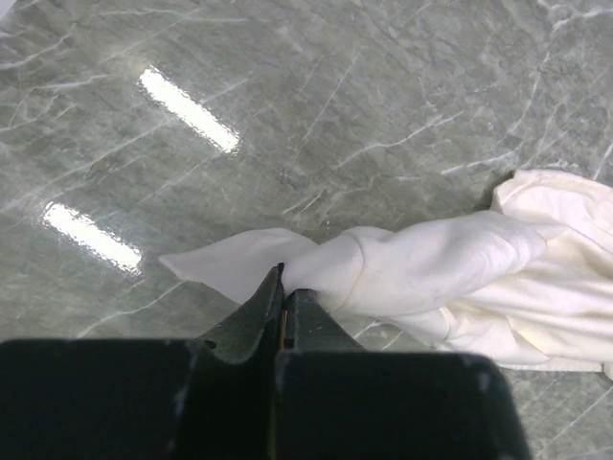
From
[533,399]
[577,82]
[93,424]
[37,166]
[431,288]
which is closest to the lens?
[93,424]

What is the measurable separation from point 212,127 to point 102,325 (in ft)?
0.534

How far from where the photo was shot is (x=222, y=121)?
10.64 inches

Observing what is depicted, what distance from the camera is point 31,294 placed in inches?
9.88

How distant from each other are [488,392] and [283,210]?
268mm

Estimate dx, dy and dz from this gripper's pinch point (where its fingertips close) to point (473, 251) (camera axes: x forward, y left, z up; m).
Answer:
(0.073, -0.106, 0.006)

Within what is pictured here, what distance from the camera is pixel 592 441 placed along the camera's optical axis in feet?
1.539

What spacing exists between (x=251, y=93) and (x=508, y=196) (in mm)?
251

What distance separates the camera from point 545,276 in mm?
331

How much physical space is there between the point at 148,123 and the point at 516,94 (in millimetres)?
323

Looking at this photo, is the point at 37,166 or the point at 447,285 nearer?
the point at 447,285

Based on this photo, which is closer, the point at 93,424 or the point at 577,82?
the point at 93,424

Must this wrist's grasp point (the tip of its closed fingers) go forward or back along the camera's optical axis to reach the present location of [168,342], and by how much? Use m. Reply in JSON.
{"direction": "back", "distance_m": 0.116}

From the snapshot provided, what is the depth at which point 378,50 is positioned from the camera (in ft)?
0.977

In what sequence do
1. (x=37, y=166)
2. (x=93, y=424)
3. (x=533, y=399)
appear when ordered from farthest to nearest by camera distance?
(x=533, y=399), (x=37, y=166), (x=93, y=424)

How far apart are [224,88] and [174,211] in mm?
95

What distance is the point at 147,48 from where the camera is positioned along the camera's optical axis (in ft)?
0.813

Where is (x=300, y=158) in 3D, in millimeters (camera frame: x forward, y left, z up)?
(293, 4, 58)

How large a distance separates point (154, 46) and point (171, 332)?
203mm

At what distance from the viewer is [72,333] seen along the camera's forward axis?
10.36 inches

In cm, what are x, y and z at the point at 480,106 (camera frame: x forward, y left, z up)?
(33.7, -15.9, 11.4)

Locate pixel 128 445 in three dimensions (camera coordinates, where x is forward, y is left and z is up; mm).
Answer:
(29, 14, -16)

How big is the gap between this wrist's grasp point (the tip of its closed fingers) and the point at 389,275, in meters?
0.066

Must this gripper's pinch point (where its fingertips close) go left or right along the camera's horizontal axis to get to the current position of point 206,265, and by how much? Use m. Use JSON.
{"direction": "left", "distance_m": 0.066}

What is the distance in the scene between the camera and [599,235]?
0.380 m

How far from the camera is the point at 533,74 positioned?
1.143ft

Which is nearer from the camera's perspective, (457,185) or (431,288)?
(431,288)
